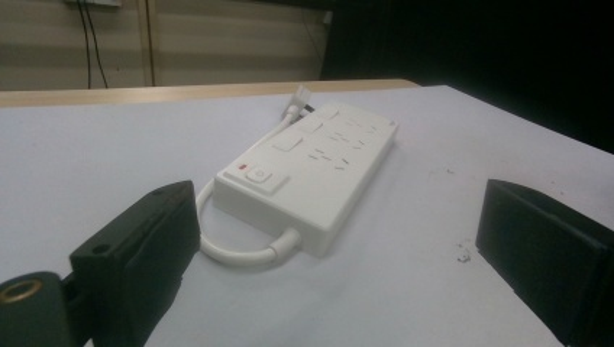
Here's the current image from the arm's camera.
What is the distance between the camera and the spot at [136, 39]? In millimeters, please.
approx. 1241 millimeters

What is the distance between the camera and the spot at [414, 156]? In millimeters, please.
approx. 342 millimeters

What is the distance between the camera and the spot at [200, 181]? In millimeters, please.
approx. 239 millimeters

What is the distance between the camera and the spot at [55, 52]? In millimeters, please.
approx. 1111 millimeters

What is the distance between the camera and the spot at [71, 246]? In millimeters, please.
approx. 169 millimeters

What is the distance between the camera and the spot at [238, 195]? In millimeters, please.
approx. 205 millimeters

